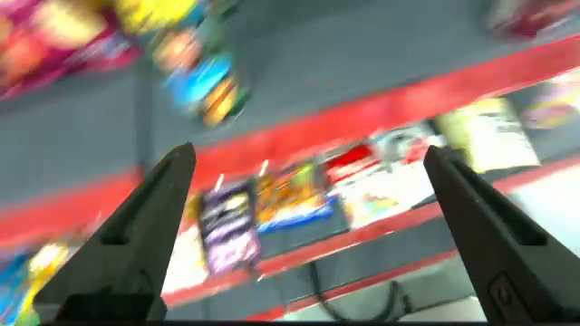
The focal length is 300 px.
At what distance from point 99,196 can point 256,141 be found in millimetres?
167

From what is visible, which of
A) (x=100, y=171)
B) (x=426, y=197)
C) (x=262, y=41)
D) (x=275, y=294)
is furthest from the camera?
(x=275, y=294)

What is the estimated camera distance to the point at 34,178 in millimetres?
294

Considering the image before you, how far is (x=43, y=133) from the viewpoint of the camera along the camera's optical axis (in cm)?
33.0

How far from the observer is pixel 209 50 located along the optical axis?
230 millimetres

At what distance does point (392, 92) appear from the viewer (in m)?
0.292

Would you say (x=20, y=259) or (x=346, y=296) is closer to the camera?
(x=20, y=259)

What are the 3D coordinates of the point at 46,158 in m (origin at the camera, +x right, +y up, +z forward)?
(-0.256, 0.010, 0.308)

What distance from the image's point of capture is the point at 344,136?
308 mm

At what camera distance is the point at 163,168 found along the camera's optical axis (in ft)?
0.350

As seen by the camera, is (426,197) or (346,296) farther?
(346,296)

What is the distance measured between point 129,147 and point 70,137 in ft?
0.270

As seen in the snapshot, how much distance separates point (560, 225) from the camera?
43.12 inches

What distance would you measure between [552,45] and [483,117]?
0.472 meters

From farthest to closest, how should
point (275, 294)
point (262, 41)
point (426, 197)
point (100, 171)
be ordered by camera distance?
point (275, 294) → point (426, 197) → point (262, 41) → point (100, 171)

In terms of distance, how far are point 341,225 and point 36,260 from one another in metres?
0.760

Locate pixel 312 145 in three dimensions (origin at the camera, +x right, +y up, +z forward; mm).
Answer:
(23, 24, 306)

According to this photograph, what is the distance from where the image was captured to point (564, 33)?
0.960 feet

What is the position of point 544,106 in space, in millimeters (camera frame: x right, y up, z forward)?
(572, 140, 660)

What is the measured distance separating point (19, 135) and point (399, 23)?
456mm

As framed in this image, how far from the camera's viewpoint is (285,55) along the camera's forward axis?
0.338 metres

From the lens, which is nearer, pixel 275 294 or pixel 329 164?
pixel 329 164

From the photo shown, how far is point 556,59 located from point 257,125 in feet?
1.047
